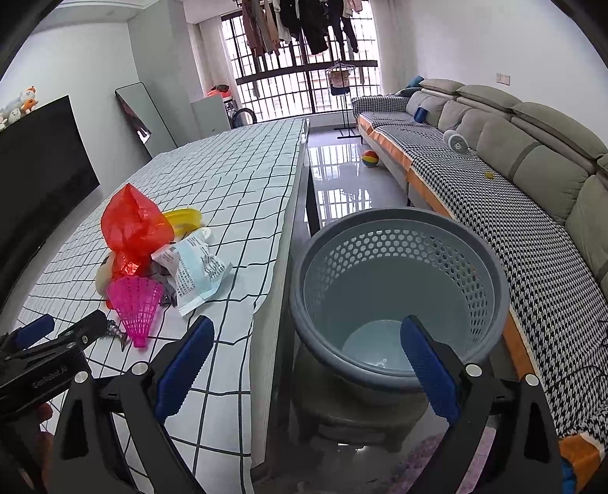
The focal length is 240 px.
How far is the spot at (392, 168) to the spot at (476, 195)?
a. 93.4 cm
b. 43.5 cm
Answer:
a
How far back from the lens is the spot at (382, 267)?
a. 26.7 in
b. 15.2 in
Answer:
b
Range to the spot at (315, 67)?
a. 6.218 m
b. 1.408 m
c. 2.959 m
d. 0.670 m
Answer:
c
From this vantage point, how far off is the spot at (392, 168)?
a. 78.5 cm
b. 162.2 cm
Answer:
b
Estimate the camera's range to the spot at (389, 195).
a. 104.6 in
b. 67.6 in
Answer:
b
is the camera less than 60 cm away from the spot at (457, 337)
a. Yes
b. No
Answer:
a
